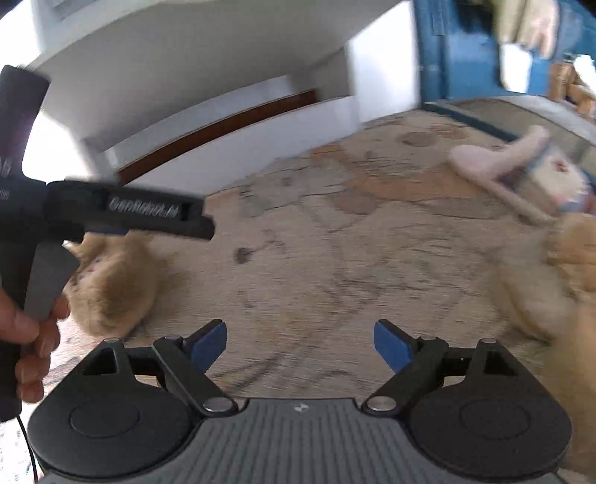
- depth at point [381, 174]: 40 cm
- point [262, 19] vs point [387, 137] farther: point [387, 137]
- depth to point [491, 192]: 32 cm
- lens-to-point [354, 354] distance: 22 cm
- distance between point [354, 354] and point [262, 19]: 36 cm
- nearer to lens (point [470, 296] / point [454, 163]): point [470, 296]
